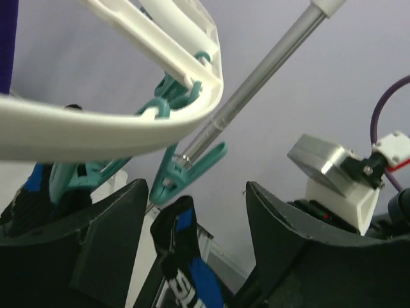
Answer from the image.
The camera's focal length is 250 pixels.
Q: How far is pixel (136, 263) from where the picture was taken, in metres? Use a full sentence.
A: The z-distance from the camera to pixel (136, 263) is 0.523 metres.
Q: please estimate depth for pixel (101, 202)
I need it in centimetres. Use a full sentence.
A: Looking through the camera, pixel (101, 202) is about 10.6 centimetres away.
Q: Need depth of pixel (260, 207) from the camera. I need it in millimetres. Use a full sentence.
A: The camera is separated from pixel (260, 207) by 112 millimetres.
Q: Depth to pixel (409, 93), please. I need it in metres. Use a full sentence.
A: Relative to the camera, pixel (409, 93) sits at a depth of 0.462 metres.
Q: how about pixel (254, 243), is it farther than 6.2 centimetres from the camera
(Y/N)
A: Y
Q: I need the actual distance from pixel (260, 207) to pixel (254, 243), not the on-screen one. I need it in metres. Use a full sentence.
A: The estimated distance from pixel (254, 243) to pixel (260, 207) is 0.026 metres.
